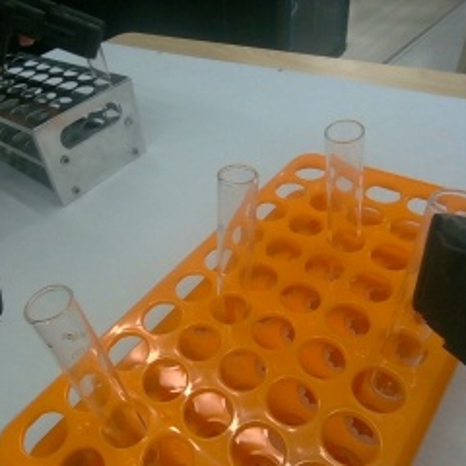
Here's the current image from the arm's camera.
- I'd like to know the width of the test tube located at [55, 315]. Report lengths in centimetres. Number only.
= 1.4
- How far does the camera sit from the test tube located at [55, 315] in centimetres? Number only.
= 11.6
- How far does the orange plastic rack located at [247, 379] sit from the test tube located at [55, 315] in centimetres? Number only.
= 9.1
